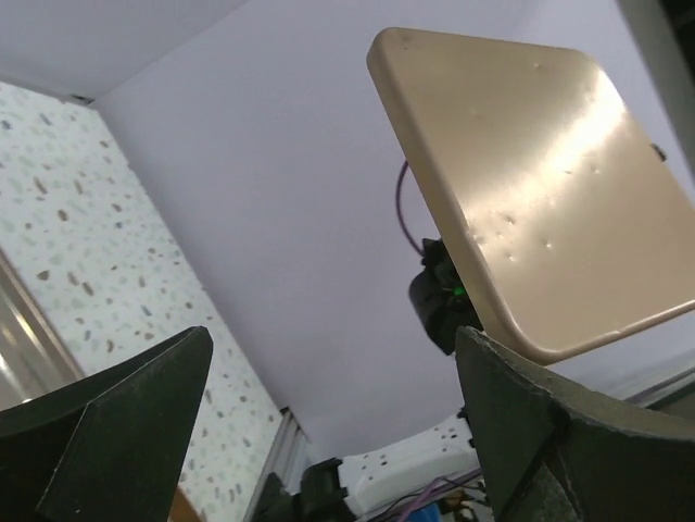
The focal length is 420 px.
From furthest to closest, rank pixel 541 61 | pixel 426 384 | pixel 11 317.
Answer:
pixel 426 384 → pixel 11 317 → pixel 541 61

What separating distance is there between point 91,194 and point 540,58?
2.135 feet

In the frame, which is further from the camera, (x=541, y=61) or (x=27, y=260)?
(x=27, y=260)

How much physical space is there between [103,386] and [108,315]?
1.771 feet

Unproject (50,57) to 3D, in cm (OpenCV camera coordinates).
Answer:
(-45.6, -31.1, 62.8)

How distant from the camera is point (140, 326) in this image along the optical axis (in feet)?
1.988

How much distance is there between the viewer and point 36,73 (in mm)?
644

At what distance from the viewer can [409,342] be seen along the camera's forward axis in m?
0.884

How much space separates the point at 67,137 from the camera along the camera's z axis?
667 mm

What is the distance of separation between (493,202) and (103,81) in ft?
2.731

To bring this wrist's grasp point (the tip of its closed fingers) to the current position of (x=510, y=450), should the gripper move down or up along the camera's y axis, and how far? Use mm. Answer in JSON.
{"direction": "down", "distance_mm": 19}

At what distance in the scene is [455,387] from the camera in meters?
0.899

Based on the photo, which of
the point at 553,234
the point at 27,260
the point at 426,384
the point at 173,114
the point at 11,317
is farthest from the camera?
the point at 426,384

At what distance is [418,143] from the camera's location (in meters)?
0.209

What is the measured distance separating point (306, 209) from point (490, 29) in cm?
47.3

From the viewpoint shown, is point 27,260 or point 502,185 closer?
point 502,185

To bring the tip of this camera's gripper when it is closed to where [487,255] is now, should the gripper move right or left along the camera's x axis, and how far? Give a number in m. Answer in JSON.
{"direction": "right", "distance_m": 0.069}

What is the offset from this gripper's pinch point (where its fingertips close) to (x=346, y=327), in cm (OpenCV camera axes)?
(-0.8, 10.8, 73.7)

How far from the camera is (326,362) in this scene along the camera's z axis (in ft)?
2.950

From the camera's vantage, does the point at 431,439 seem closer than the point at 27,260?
No

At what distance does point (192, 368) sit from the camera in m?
0.131

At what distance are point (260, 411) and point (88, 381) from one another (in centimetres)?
76.4

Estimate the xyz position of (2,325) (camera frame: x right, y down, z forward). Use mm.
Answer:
(-346, 60, 412)

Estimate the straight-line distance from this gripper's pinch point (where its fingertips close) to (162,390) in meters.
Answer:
0.058

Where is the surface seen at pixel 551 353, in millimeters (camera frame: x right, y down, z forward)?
(86, 39, 184)

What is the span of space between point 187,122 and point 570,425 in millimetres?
894

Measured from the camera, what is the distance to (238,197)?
2.784 ft
